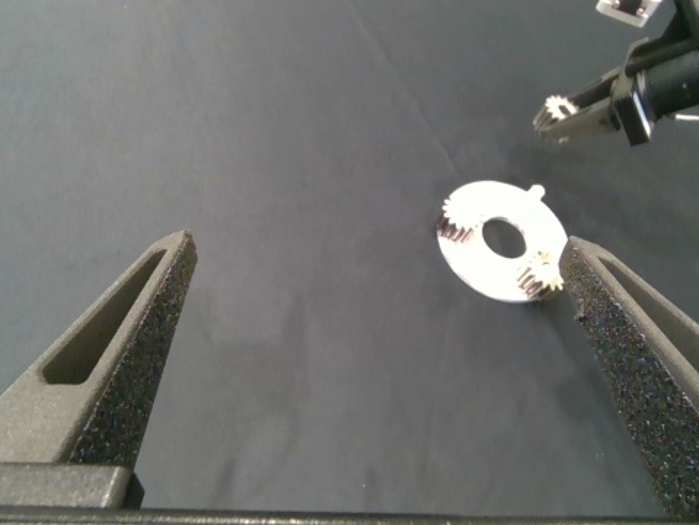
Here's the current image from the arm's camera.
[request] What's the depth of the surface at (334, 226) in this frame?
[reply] 0.462 m
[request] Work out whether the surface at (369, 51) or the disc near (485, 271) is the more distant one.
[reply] the surface at (369, 51)
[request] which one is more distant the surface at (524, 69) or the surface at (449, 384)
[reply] the surface at (524, 69)
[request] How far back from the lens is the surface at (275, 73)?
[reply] 0.553 m
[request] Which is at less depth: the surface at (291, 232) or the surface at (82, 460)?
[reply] the surface at (82, 460)
